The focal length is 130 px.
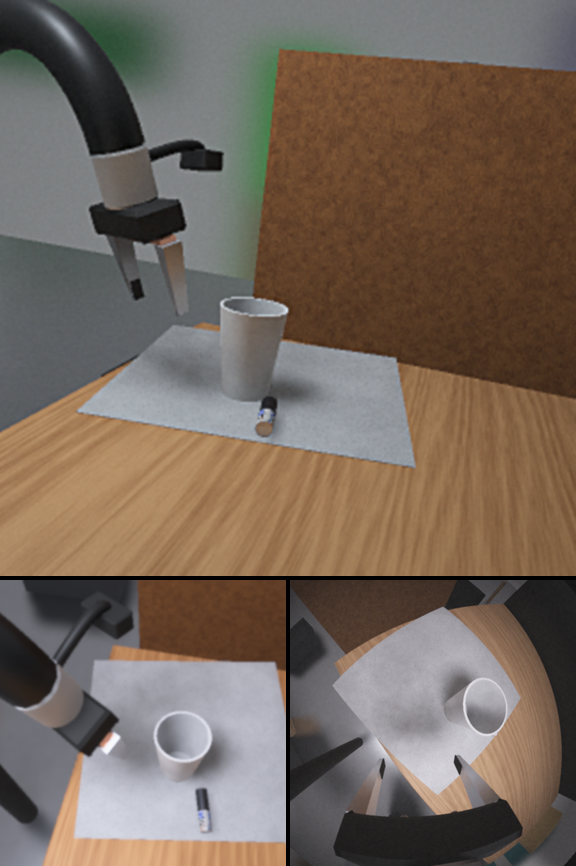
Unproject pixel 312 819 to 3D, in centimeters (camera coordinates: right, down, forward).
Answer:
(-162.1, 141.1, 83.7)

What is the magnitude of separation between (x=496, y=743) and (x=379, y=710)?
286mm

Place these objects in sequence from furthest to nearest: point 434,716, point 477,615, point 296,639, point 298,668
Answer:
point 298,668
point 296,639
point 477,615
point 434,716

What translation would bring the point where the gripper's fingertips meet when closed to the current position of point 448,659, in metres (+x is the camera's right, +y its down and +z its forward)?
(0.053, -0.189, 0.097)

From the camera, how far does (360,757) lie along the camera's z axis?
40.69 inches

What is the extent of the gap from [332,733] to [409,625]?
3.911 feet

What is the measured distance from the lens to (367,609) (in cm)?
32.7

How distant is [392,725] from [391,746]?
40 mm

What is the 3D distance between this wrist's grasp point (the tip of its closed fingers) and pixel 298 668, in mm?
1767

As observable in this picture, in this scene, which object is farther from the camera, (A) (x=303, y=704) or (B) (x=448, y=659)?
(A) (x=303, y=704)

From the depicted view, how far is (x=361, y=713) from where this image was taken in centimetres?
22.1

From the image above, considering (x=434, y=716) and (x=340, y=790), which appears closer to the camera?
(x=434, y=716)

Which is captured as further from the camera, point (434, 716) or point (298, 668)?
point (298, 668)

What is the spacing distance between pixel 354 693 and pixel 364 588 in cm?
41.2

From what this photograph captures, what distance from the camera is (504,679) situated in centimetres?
30.1

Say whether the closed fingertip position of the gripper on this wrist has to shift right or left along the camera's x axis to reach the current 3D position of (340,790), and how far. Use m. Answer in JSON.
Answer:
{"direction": "left", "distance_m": 0.931}

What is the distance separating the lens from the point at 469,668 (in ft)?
0.894

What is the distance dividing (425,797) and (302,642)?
1651mm

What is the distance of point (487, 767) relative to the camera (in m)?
0.299

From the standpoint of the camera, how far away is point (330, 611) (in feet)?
0.703

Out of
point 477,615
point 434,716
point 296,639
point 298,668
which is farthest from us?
point 298,668

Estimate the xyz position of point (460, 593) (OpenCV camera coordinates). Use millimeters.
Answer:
(440, -1619, 1028)

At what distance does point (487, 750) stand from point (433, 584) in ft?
2.365

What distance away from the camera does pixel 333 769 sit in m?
0.960

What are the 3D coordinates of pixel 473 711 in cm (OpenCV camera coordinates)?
(8.2, -2.3, 24.9)

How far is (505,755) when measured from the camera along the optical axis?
1.025 feet
